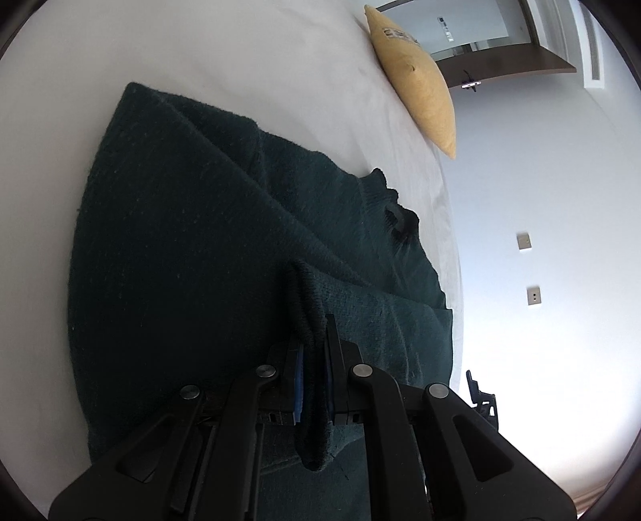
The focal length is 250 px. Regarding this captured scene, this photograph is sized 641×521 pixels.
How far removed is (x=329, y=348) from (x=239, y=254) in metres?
0.06

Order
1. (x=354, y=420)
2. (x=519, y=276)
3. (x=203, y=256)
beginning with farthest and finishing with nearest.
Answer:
(x=519, y=276)
(x=203, y=256)
(x=354, y=420)

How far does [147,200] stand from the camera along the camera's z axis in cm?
7.7

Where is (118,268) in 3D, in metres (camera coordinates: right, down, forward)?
(-0.070, 0.003, 0.069)

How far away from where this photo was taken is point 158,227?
0.08 meters

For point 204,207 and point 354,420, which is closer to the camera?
point 354,420

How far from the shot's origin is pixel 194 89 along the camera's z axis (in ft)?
0.36

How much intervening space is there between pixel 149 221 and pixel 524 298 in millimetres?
1858

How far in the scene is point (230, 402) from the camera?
0.06 metres

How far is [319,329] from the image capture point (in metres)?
0.11

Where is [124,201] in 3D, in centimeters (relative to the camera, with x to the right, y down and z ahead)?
(-7.0, -2.2, 7.0)

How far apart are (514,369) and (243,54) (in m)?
1.90

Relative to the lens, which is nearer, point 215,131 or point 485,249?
point 215,131

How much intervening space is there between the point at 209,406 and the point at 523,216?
2.01 meters

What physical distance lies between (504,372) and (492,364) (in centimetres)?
11.4

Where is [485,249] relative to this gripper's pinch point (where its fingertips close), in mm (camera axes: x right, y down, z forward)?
(1220, -113, 1334)

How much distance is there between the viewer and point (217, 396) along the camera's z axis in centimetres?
7.0

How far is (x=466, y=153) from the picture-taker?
1.67m

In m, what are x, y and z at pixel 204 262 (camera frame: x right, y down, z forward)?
(-0.045, 0.001, 0.094)

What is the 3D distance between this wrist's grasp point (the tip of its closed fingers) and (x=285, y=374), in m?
0.05

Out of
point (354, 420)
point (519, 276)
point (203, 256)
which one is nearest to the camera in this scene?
point (354, 420)

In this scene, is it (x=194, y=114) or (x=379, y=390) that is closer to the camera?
(x=379, y=390)

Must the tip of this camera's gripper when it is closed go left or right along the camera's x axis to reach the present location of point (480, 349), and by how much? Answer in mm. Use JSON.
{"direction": "right", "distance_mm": 1123}

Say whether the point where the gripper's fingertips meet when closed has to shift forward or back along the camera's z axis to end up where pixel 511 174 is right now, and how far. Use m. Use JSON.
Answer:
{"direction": "forward", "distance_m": 1.258}

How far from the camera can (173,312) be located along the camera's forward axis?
83 millimetres

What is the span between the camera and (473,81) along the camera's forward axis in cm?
154.8

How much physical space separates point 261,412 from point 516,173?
2.17 m
